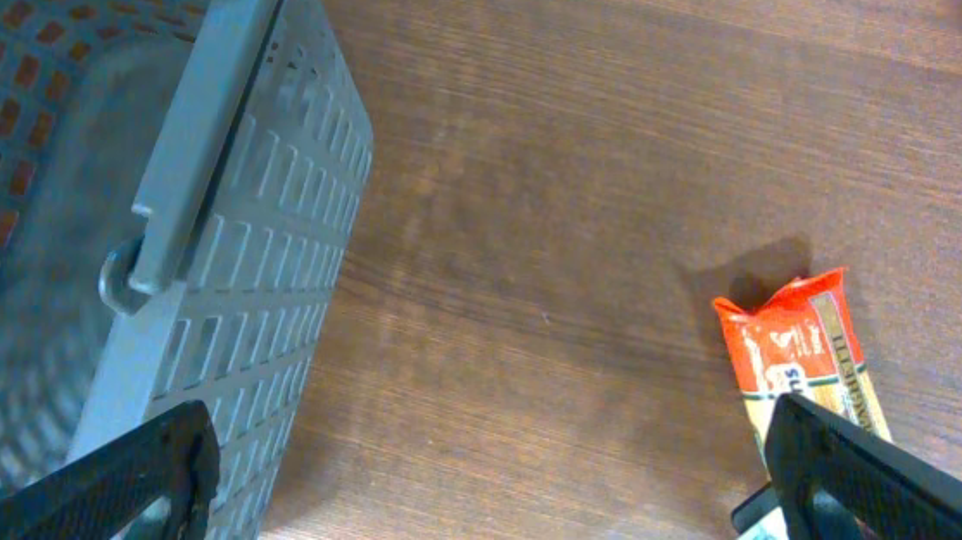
Q1. Is 6 cm more than the distance from the fingertips to the grey basket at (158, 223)?
A1. No.

Q2. Along the gripper's pointing direction, would the orange packet lie beyond a 10 cm advance?
A2. Yes.

Q3. Is the tool tip left of the orange packet?
A3. Yes.

